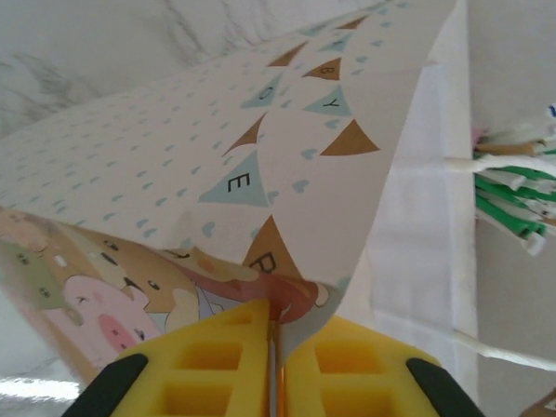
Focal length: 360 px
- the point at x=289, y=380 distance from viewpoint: 6.0 cm.
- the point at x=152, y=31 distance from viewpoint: 30.5 cm.
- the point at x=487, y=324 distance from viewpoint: 77.1 cm.
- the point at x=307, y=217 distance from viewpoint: 7.7 cm.
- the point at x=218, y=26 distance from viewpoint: 34.3 cm.
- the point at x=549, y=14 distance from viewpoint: 46.1 cm.
